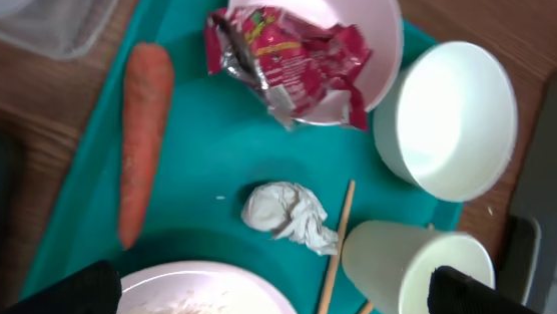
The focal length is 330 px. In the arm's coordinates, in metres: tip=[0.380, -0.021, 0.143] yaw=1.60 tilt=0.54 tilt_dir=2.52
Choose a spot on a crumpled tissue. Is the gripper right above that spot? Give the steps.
Crumpled tissue: pixel (290, 212)
Spot straight below the gripper: (205, 204)
Error right in the picture ≈ 0.053 m
Error up in the picture ≈ -0.005 m
Picture right, in the arm's axes = (cos(yaw), sin(yaw)) = (cos(1.60), sin(1.60)) = (-0.029, 1.000)
Picture up, in the arm's axes = (-sin(yaw), cos(yaw)) = (-1.000, -0.029)
Move = error right · picture right + error up · picture up = 0.053 · (-0.029, 1.000) + (-0.005) · (-1.000, -0.029) = (0.003, 0.053) m
New position = tip + move = (0.380, -0.021) + (0.003, 0.053) = (0.383, 0.032) m
Length of the move = √(0.003² + 0.053²) = 0.053 m
Lined up (within 0.02 m)? 0.053 ≥ 0.02, so no
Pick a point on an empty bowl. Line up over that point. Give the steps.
Empty bowl: pixel (451, 117)
Spot straight below the gripper: (205, 204)
Error right in the picture ≈ 0.212 m
Error up in the picture ≈ 0.068 m
Picture right, in the arm's axes = (cos(yaw), sin(yaw)) = (cos(1.60), sin(1.60)) = (-0.029, 1.000)
Picture up, in the arm's axes = (-sin(yaw), cos(yaw)) = (-1.000, -0.029)
Move = error right · picture right + error up · picture up = 0.212 · (-0.029, 1.000) + 0.068 · (-1.000, -0.029) = (-0.074, 0.210) m
New position = tip + move = (0.380, -0.021) + (-0.074, 0.210) = (0.306, 0.189) m
Length of the move = √((-0.074)² + 0.210²) = 0.223 m
Lined up to begin with (within 0.02 m)? 0.223 ≥ 0.02, so no
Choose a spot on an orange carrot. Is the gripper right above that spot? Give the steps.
Orange carrot: pixel (144, 141)
Spot straight below the gripper: (205, 204)
Error right in the picture ≈ -0.040 m
Error up in the picture ≈ 0.042 m
Picture right, in the arm's axes = (cos(yaw), sin(yaw)) = (cos(1.60), sin(1.60)) = (-0.029, 1.000)
Picture up, in the arm's axes = (-sin(yaw), cos(yaw)) = (-1.000, -0.029)
Move = error right · picture right + error up · picture up = -0.040 · (-0.029, 1.000) + 0.042 · (-1.000, -0.029) = (-0.041, -0.041) m
New position = tip + move = (0.380, -0.021) + (-0.041, -0.041) = (0.339, -0.062) m
Length of the move = √((-0.041)² + (-0.041)²) = 0.058 m
Lined up (within 0.02 m)? 0.058 ≥ 0.02, so no
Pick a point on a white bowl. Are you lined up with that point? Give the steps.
White bowl: pixel (380, 22)
Spot straight below the gripper: (205, 204)
Error right in the picture ≈ 0.108 m
Error up in the picture ≈ 0.123 m
Picture right, in the arm's axes = (cos(yaw), sin(yaw)) = (cos(1.60), sin(1.60)) = (-0.029, 1.000)
Picture up, in the arm's axes = (-sin(yaw), cos(yaw)) = (-1.000, -0.029)
Move = error right · picture right + error up · picture up = 0.108 · (-0.029, 1.000) + 0.123 · (-1.000, -0.029) = (-0.126, 0.104) m
New position = tip + move = (0.380, -0.021) + (-0.126, 0.104) = (0.254, 0.083) m
Length of the move = √((-0.126)² + 0.104²) = 0.163 m
Lined up (within 0.02 m)? 0.163 ≥ 0.02, so no
